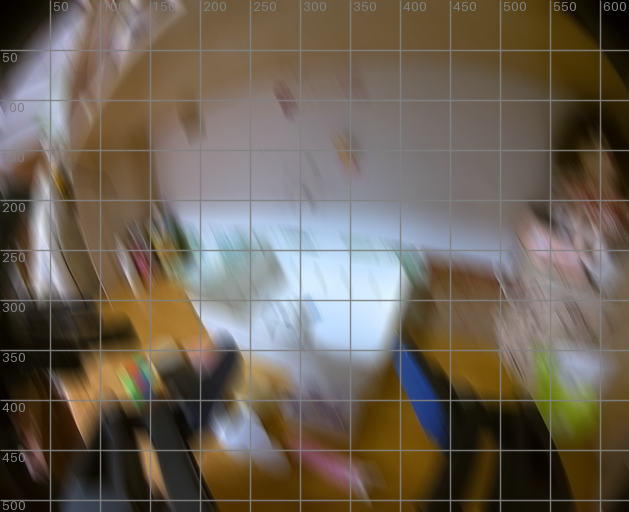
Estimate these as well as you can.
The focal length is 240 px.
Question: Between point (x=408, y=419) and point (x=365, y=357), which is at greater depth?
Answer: Point (x=365, y=357)

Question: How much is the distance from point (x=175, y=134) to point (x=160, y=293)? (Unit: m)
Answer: 0.443 meters

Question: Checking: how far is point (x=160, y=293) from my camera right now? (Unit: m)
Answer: 0.547 meters

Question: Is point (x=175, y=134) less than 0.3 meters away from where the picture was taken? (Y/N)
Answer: N

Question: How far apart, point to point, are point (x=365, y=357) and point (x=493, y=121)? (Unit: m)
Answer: 0.418 meters

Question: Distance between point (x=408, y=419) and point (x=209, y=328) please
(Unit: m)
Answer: 0.328 meters

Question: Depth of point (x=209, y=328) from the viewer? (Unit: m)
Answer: 0.369 meters

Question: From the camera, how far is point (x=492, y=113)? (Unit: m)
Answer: 0.230 meters

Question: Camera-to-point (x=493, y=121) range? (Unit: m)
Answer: 0.236 meters

